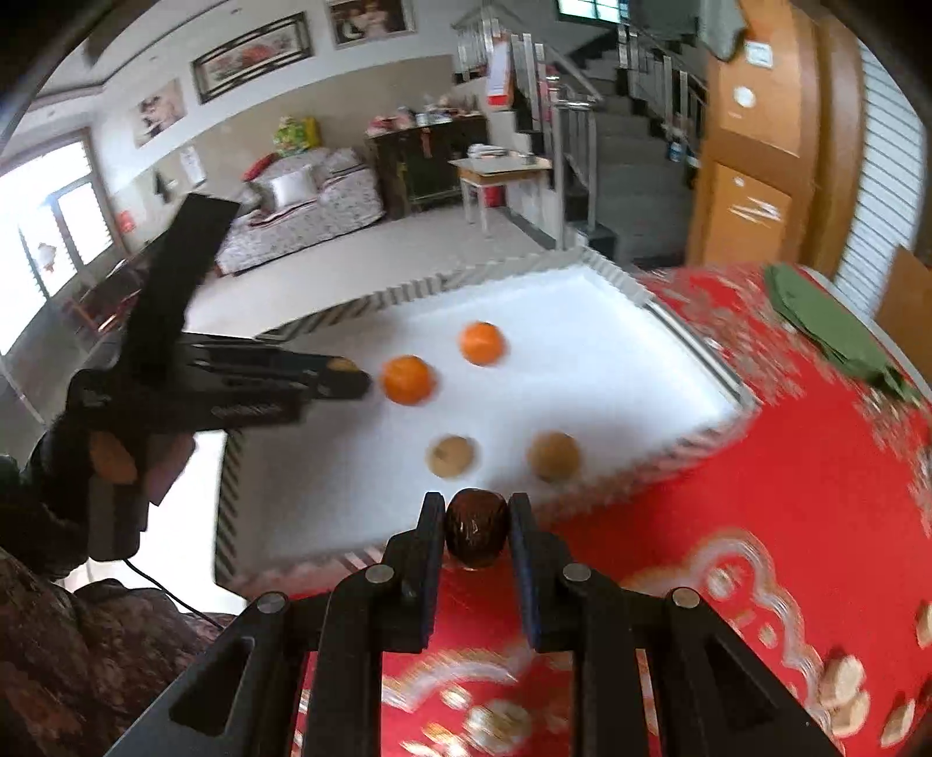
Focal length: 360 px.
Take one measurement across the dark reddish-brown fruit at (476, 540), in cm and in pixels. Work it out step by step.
Physical size ≈ 2.8 cm
Edge pixels: (476, 488), (476, 569)
Size in pixels = 569 - 488 = 81 px
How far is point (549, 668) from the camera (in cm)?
13.2
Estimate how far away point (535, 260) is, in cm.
30.8
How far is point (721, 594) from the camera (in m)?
0.137
